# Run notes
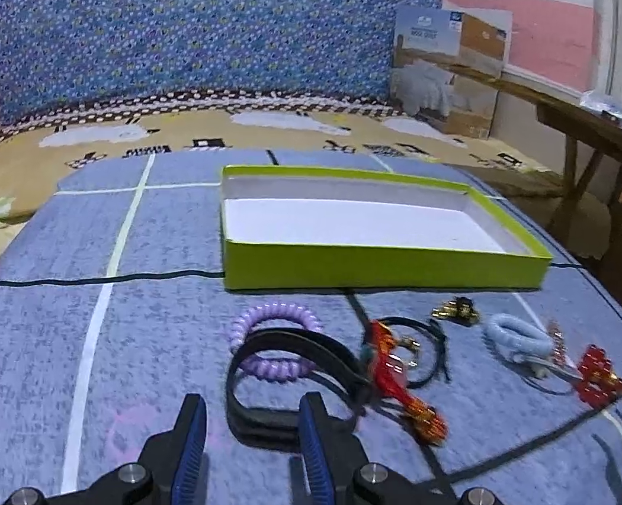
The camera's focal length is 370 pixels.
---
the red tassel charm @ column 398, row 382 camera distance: 0.165 m
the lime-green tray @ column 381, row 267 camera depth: 0.238 m
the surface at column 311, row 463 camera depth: 0.087 m
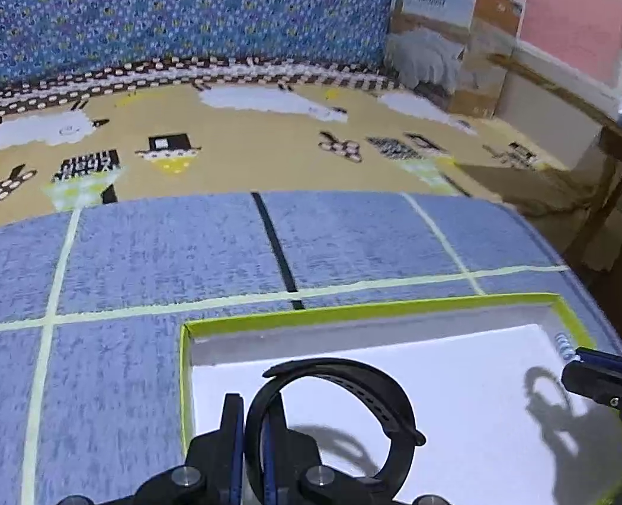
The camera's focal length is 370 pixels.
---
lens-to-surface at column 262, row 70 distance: 1.093 m
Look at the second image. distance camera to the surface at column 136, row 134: 0.577 m
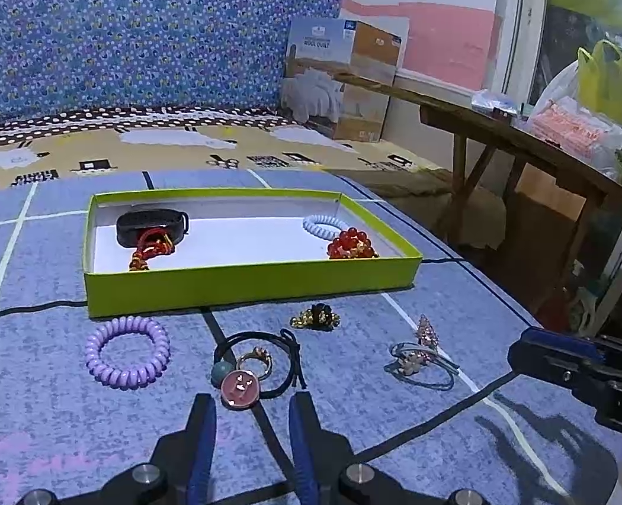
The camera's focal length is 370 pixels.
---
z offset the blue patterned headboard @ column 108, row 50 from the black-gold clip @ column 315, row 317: 0.839 m
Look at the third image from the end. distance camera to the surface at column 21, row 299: 0.182 m
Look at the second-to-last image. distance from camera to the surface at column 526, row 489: 0.149 m
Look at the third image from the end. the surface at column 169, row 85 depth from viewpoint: 1.256 m
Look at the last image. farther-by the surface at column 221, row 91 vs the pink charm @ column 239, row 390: 1.294 m
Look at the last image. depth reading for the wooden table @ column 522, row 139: 0.491 m
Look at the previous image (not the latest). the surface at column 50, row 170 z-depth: 0.442 m
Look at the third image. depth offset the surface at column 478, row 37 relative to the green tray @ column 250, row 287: 0.956 m
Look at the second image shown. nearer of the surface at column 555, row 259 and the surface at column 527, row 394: the surface at column 527, row 394
